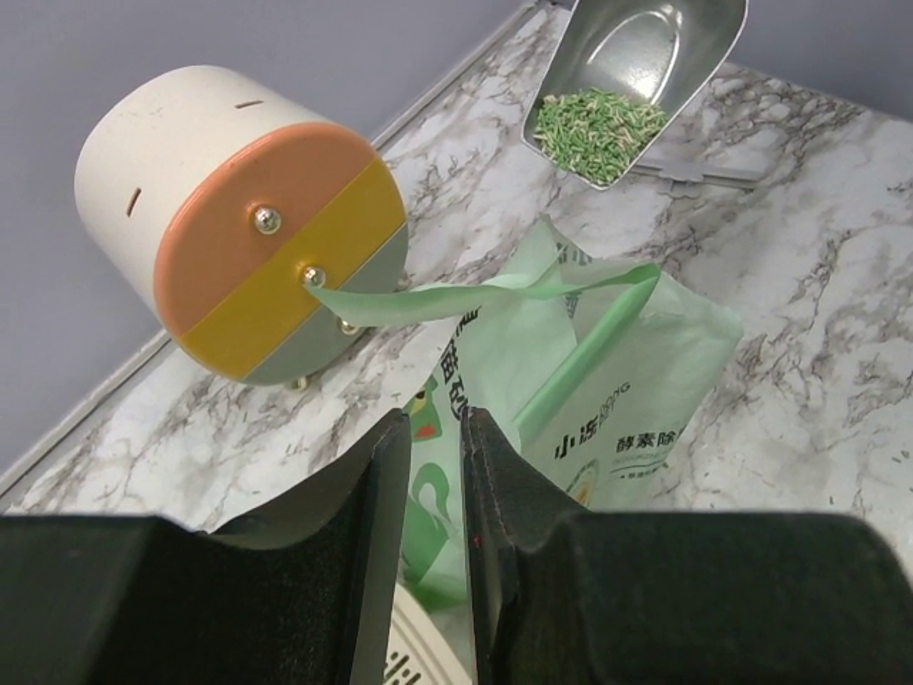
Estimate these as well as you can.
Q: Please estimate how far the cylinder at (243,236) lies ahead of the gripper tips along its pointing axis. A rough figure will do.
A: 10 in
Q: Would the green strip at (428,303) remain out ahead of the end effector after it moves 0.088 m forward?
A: yes
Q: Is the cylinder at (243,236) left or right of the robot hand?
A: left
